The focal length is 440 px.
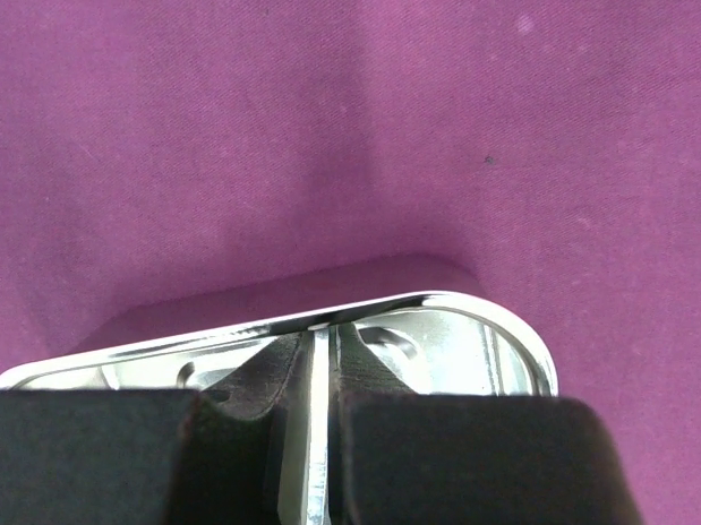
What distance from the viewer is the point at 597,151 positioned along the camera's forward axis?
124mm

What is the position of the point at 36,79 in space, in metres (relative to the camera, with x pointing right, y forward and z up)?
(-0.093, 0.127, 0.054)

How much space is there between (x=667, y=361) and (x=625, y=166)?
0.233 ft

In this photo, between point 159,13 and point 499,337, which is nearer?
point 159,13

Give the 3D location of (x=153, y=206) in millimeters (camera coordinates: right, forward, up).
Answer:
(-63, 140, 18)

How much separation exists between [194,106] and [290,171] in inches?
1.32

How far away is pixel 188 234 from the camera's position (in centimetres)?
14.3

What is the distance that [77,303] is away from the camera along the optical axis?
155 mm

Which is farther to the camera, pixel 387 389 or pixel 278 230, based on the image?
pixel 278 230

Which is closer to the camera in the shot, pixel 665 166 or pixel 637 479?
pixel 665 166

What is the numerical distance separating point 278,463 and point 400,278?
80 mm

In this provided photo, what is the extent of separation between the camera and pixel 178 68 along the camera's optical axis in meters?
0.123

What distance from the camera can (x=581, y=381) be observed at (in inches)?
6.06

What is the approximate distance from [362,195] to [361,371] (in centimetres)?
6.1

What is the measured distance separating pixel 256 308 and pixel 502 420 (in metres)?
0.111

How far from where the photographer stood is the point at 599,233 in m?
0.134

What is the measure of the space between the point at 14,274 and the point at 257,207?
0.094m

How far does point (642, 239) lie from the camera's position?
0.133m

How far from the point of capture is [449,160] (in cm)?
12.8

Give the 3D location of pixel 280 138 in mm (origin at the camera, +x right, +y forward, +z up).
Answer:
(-21, 129, 36)

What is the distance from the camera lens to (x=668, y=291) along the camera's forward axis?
139 millimetres

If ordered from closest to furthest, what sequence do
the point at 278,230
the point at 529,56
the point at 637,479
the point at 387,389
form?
the point at 387,389 < the point at 529,56 < the point at 278,230 < the point at 637,479

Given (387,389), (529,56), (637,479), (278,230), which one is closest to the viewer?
(387,389)
